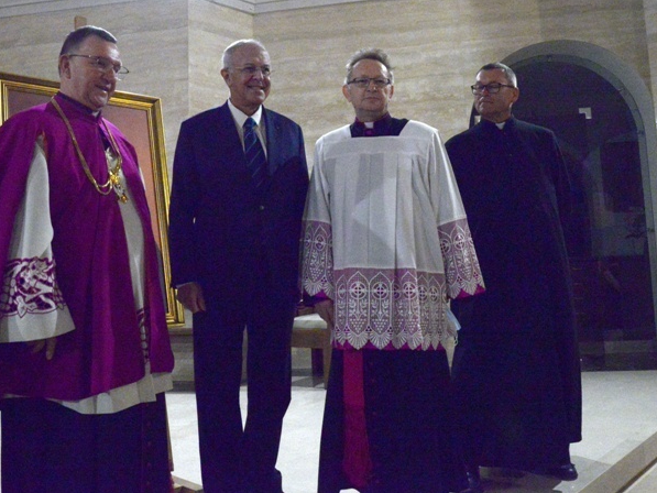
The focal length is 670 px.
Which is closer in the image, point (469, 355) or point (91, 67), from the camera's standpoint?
point (91, 67)

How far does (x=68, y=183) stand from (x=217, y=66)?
4446 mm

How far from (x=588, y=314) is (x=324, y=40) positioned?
11.7ft

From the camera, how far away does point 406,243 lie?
250cm

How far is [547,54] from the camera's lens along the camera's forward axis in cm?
627

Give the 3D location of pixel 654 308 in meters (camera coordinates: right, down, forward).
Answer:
(2.99, 0.57, 6.16)

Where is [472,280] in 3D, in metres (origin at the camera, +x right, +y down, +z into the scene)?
(0.55, 0.13, 2.55)

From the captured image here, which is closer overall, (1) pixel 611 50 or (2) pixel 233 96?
(2) pixel 233 96

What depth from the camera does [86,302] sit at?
2.11 meters

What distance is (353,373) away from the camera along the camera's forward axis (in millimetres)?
2565

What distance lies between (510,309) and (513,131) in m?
0.83

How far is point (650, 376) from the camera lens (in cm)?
535

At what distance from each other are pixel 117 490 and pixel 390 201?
1365 mm

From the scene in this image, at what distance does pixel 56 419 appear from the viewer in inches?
81.5

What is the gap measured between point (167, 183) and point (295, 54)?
11.1 ft

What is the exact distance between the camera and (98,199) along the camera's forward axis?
86.1 inches

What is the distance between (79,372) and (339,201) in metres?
1.12

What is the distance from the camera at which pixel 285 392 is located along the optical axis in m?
2.57

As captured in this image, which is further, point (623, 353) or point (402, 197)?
point (623, 353)

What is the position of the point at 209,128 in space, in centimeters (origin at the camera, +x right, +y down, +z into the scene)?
(-47, -46, 264)

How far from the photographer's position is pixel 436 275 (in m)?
2.56

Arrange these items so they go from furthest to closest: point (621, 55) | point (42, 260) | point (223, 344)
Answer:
point (621, 55) > point (223, 344) > point (42, 260)

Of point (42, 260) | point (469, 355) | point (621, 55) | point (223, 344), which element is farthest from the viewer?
point (621, 55)
